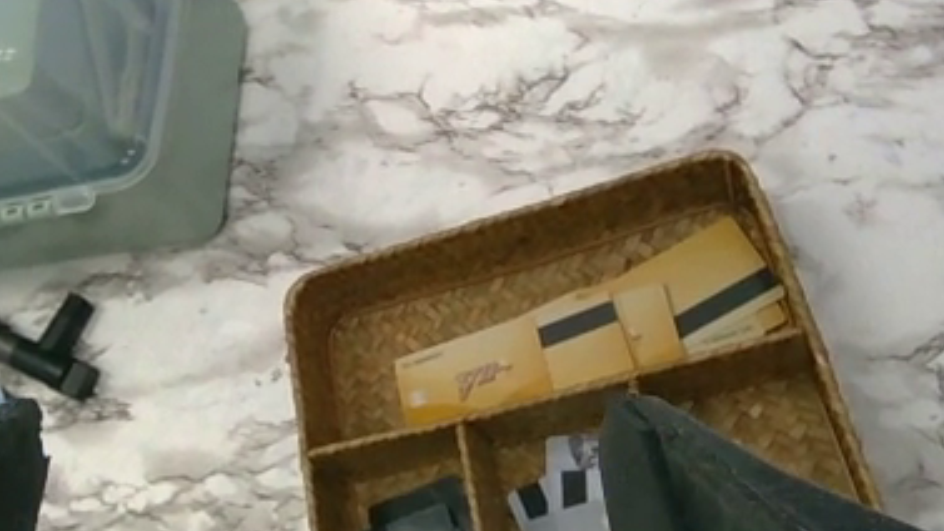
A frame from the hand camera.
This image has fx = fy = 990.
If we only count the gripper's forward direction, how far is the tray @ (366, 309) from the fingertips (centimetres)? around 28.7 centimetres
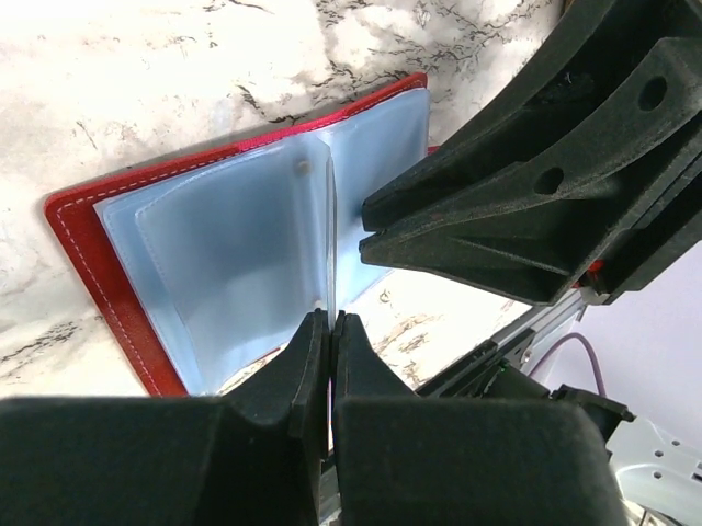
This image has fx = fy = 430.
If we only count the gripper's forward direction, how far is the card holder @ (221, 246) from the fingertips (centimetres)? around 2.6 centimetres
